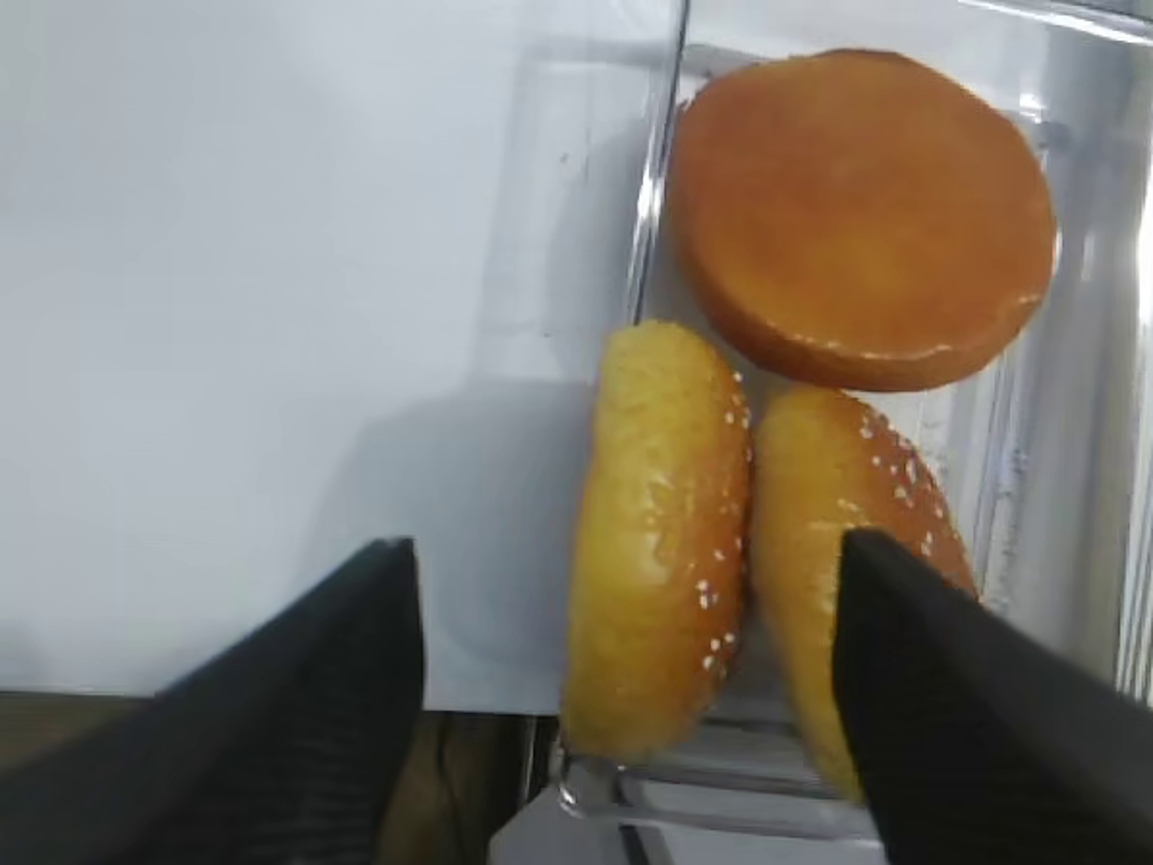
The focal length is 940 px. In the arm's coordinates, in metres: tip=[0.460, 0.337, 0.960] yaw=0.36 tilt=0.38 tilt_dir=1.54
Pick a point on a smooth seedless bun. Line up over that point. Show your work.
Smooth seedless bun: pixel (860, 215)
Going straight down, the gripper lands at: (586, 576)
Offset right in the picture: about 0.071 m
Offset up in the picture: about 0.074 m
Picture right, in the arm's axes = (cos(yaw), sin(yaw)) = (cos(0.36), sin(0.36)) = (0.936, 0.352)
Picture up, in the arm's axes = (-sin(yaw), cos(yaw)) = (-0.352, 0.936)
Move = offset right * picture right + offset up * picture up = 0.071 * (0.936, 0.352) + 0.074 * (-0.352, 0.936) = (0.040, 0.094) m
Goal = tip + move = (0.460, 0.337) + (0.040, 0.094) = (0.500, 0.431) m
Length of the move = sqrt(0.040^2 + 0.094^2) = 0.102 m
Lined up already (within 0.02 m)? 0.102 >= 0.02, so no
